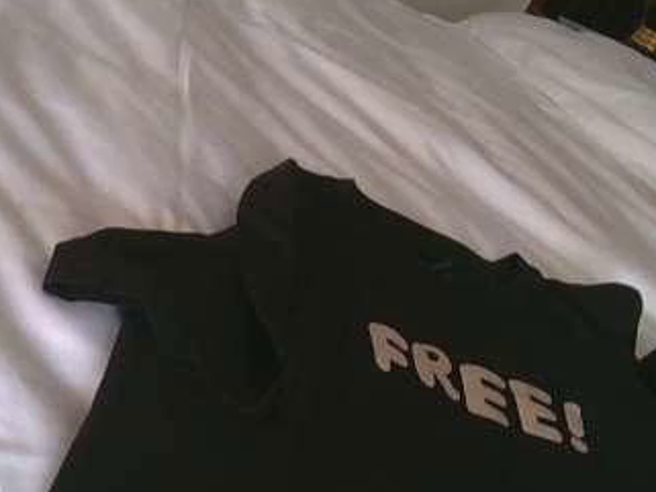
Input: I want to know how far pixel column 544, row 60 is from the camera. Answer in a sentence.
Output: Looking through the camera, pixel column 544, row 60 is about 160.1 cm away.
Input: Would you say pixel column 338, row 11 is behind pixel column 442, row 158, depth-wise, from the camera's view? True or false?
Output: true
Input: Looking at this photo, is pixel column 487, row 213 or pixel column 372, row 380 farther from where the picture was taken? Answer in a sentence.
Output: Comparing pixel column 487, row 213 with pixel column 372, row 380, the object at greater depth is pixel column 487, row 213.
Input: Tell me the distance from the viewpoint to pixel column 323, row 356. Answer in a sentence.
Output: The distance between the lens and pixel column 323, row 356 is 49.6 cm.
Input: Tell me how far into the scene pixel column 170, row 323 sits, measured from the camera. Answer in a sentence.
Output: In this image, the depth of pixel column 170, row 323 is roughly 43.2 cm.
